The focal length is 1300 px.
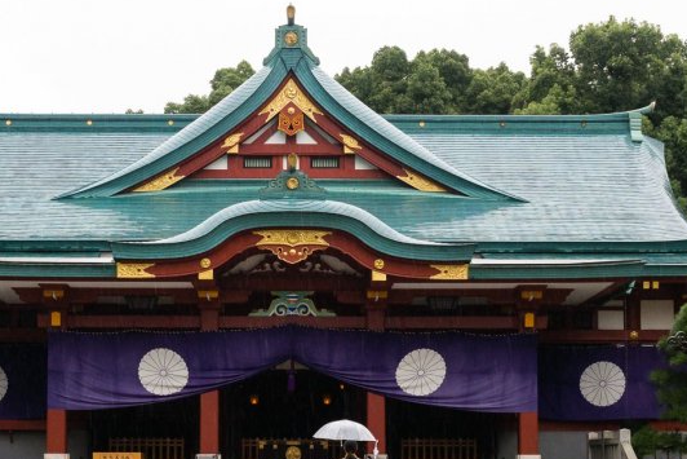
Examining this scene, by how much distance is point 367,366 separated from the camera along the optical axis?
87.0ft

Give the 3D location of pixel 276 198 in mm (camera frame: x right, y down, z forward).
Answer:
(-1373, -638, 26738)

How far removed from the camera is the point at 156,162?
1186 inches

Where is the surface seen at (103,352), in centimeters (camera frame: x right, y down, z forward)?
(-493, 252, 2642)

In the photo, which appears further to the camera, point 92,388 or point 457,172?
point 457,172

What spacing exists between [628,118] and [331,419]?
12.0m

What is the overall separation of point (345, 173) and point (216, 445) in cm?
774

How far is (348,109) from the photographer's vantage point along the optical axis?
30.2 meters

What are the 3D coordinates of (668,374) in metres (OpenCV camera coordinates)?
(6.21, 2.77, 24.99)

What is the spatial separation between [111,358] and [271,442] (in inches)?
146

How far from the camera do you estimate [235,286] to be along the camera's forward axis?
26998 mm

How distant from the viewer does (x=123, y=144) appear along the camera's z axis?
3414cm

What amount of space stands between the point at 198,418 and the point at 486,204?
851cm

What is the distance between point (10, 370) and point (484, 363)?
10247 millimetres

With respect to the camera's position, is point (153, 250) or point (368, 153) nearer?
point (153, 250)

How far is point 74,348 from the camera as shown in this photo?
86.6 feet

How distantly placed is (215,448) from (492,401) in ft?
19.1

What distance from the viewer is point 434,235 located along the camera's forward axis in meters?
29.3

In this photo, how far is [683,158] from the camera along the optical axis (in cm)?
4107

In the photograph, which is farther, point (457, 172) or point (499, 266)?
point (457, 172)

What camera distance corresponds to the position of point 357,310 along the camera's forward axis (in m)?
27.7
